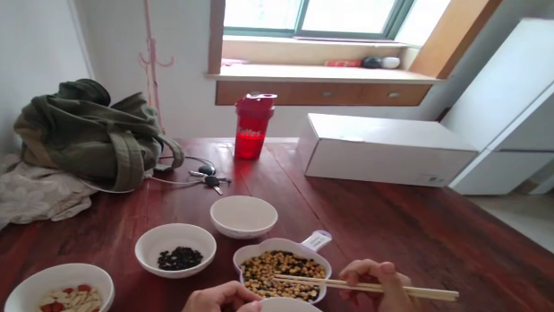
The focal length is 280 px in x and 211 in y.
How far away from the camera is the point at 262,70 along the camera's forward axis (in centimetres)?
203.2

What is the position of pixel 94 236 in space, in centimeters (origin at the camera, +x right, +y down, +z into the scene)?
(-31.4, 17.5, 41.7)

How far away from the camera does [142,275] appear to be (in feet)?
1.195

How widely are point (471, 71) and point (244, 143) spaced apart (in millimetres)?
2062

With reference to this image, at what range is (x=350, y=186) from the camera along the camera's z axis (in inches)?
29.42

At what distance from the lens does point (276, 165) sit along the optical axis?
79.7cm

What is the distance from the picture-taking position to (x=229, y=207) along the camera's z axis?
487 mm

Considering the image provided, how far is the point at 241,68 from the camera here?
198.3 centimetres

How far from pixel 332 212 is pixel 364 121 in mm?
361

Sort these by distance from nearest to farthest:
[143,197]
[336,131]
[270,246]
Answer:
[270,246] → [143,197] → [336,131]

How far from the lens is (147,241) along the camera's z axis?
14.57 inches

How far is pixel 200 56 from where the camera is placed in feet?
5.701

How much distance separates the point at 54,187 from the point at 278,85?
176.5 centimetres

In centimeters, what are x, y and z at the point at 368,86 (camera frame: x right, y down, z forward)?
(57.7, -56.7, 232.2)

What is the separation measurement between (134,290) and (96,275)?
0.064 metres

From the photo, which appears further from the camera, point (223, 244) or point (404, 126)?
point (404, 126)

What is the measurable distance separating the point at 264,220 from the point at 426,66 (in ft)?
7.941

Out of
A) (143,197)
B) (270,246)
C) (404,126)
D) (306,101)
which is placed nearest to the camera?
(270,246)

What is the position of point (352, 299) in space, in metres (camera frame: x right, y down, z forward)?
(0.104, 0.248, 0.352)

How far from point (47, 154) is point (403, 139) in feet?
2.505

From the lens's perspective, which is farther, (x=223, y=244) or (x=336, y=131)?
(x=336, y=131)

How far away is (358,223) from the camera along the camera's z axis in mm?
588

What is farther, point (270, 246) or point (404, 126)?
point (404, 126)
